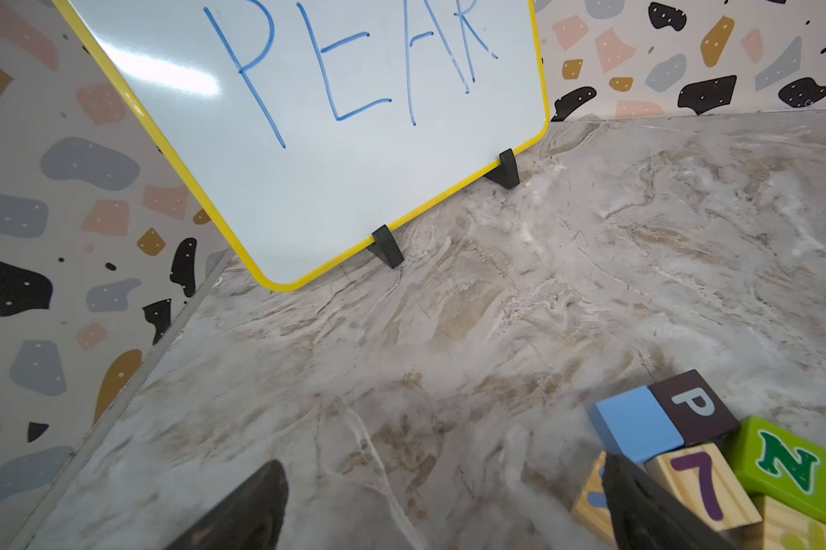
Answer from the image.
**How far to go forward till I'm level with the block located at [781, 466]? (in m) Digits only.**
0.028

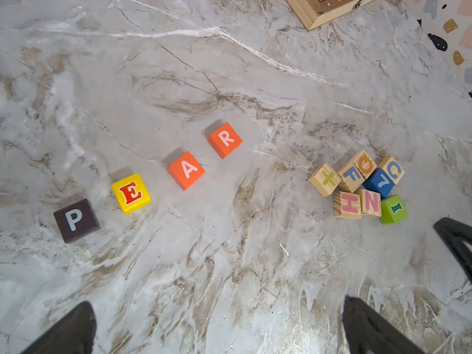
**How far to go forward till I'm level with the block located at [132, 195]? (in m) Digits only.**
0.147

